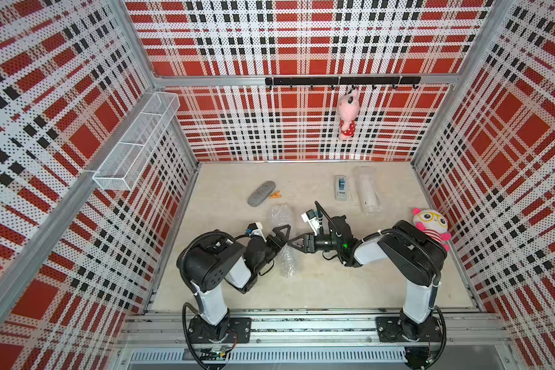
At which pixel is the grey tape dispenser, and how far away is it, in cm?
(341, 182), 107.1 cm
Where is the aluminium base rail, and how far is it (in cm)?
(160, 333), 75.8 cm
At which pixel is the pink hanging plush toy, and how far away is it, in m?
(347, 109), 0.925 m
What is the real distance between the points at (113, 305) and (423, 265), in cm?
88.7
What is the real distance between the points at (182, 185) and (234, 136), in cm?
35.7
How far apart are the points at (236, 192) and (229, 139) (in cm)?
27.8
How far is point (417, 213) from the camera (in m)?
0.970
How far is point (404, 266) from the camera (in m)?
0.512
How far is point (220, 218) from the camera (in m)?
1.040
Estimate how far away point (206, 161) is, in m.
1.276
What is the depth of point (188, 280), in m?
0.500
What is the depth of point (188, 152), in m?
1.178
